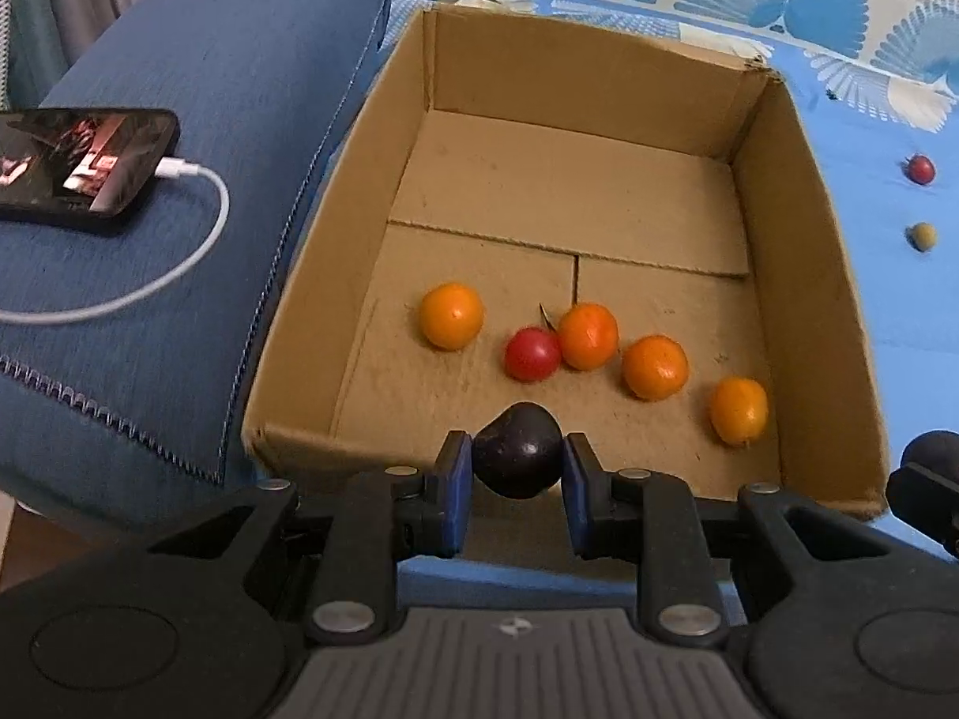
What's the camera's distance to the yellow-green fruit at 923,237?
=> Approximately 47.8 centimetres.
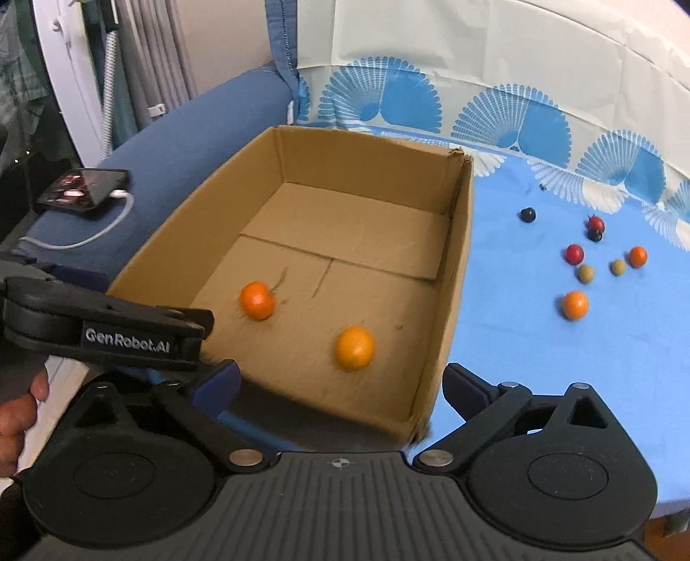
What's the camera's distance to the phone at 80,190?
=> Approximately 28.7 centimetres.
